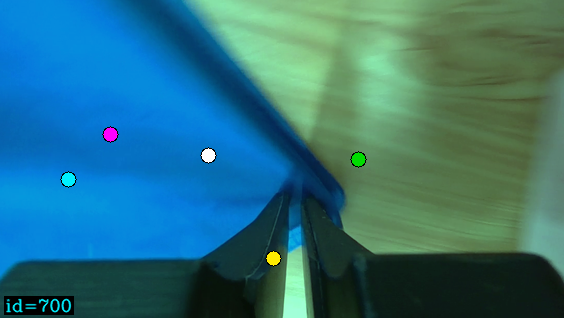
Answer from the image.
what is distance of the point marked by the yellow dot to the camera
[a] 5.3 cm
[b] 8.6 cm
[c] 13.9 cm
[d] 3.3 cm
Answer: b
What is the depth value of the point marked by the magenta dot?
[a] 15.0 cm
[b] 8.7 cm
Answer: a
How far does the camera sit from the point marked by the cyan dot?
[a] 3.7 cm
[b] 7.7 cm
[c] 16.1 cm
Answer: c
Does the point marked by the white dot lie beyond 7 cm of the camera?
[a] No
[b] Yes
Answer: b
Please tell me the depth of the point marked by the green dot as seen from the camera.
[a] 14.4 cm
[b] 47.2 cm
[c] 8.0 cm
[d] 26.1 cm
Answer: a
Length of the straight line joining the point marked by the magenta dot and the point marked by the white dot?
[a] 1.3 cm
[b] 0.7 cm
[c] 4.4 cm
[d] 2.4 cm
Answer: c
